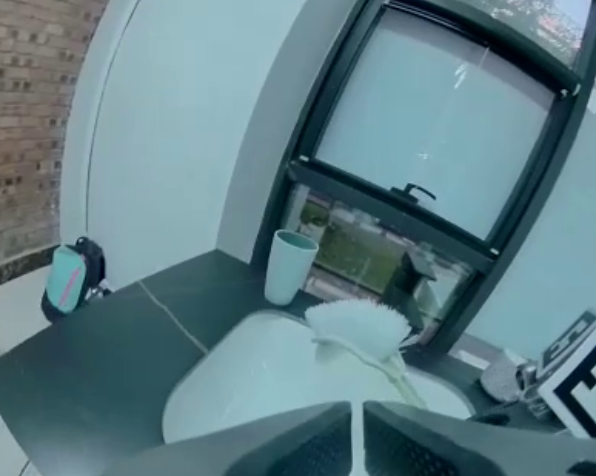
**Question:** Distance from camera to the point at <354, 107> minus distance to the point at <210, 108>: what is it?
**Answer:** Around 17.4cm deeper.

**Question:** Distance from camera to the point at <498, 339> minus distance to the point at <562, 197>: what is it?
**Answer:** Around 22.6cm deeper.

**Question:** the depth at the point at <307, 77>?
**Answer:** 106.1cm.

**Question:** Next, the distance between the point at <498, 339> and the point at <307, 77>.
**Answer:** Somewhere around 182.8cm.

